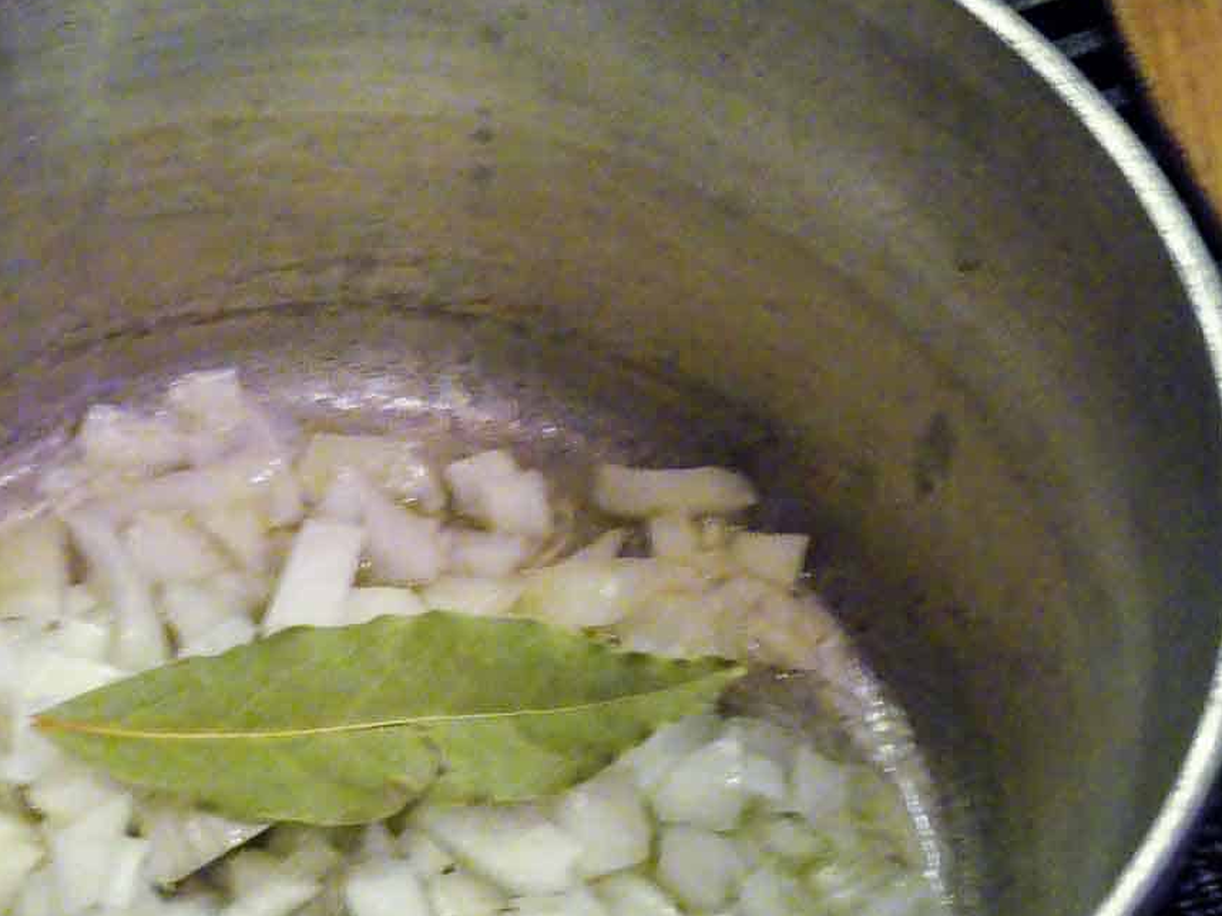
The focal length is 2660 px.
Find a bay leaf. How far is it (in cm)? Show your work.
Position in the image: (380, 714)
Endpoints: (43, 730), (739, 673)
Apparent span = √((739 - 43)² + (730 - 673)²) = 698 px
True span ≈ 7.3 cm
Distance = focal length × true span / apparent span = 2660 × 7.3 / 698 = 27.8 cm
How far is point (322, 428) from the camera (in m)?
0.335
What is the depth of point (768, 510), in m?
0.325
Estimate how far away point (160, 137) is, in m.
0.310
